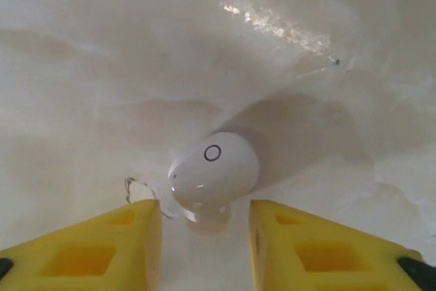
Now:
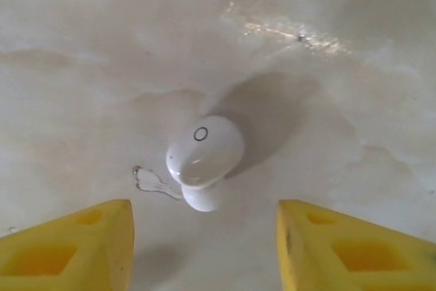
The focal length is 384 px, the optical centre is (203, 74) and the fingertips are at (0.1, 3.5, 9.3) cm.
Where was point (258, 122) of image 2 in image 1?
[275, 147]
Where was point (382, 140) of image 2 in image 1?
[397, 179]
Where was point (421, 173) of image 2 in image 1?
[429, 216]
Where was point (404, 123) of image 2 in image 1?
[424, 164]
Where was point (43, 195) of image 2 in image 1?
[16, 197]
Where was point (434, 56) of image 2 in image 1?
out of view
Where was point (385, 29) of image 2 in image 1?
[429, 65]
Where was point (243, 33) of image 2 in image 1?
[277, 47]
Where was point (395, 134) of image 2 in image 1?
[412, 175]
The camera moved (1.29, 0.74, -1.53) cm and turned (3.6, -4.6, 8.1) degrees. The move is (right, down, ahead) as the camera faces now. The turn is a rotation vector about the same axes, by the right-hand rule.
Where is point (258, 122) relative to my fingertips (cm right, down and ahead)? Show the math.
Match in image 1: (275, 147)
Lens distortion: small
Corrected for the turn = (275, 147) rotated by (-3.6, 4.6, -8.1) degrees = (320, 160)
Shift in x = 320 - 258 = 62 px
Pixels from centre = 320 - 203 = 117 px
Depth = (focal length · move right - pixels from centre · move ahead) / shift = (384 · 1.29 - 117 · (-1.53)) / 62 = (495.36 - (-179.01)) / 62 = 674.37 / 62 = 10.9 cm
Right of the camera = (x - centre x) · depth / focal length = (258 - 203) · 10.9 / 384 = 1.6 cm
Down from the camera = (y - centre y) · depth / focal length = (122 - 74) · 10.9 / 384 = 1.4 cm
From the fingertips = (right, down, depth) - fingertips = (1.6, 1.4, 10.9) - (0.1, 3.5, 9.3) = (1.5, -2.1, 1.6) cm
Between the fingers? no
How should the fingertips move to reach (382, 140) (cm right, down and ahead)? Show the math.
Match in image 1: (397, 179)
Lens distortion: small
Corrected for the turn = (397, 179) rotated by (-3.6, 4.6, -8.1) degrees = (457, 178)
Shift in x = 457 - 382 = 75 px
Pixels from centre = 457 - 203 = 254 px
Depth = (focal length · move right - pixels from centre · move ahead) / shift = (384 · 1.29 - 254 · (-1.53)) / 75 = (495.36 - (-388.62)) / 75 = 883.98 / 75 = 11.8 cm
Right of the camera = (x - centre x) · depth / focal length = (382 - 203) · 11.8 / 384 = 5.5 cm
Down from the camera = (y - centre y) · depth / focal length = (140 - 74) · 11.8 / 384 = 2.0 cm
From the fingertips = (right, down, depth) - fingertips = (5.5, 2.0, 11.8) - (0.1, 3.5, 9.3) = (5.4, -1.5, 2.5) cm
Between the fingers? no
